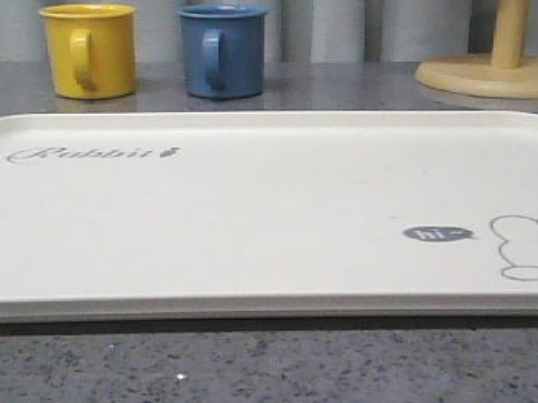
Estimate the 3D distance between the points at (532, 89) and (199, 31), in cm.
27.6
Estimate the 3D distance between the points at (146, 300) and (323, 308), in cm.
6.2
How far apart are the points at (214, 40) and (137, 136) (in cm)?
12.8
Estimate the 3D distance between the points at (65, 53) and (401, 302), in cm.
43.1
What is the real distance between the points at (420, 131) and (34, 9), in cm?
45.9
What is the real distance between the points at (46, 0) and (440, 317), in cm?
64.6
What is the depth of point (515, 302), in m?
0.270
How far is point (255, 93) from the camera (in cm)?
62.5
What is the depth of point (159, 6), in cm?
76.2
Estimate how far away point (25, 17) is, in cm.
76.4
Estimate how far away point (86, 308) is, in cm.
26.6
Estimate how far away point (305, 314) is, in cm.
26.9
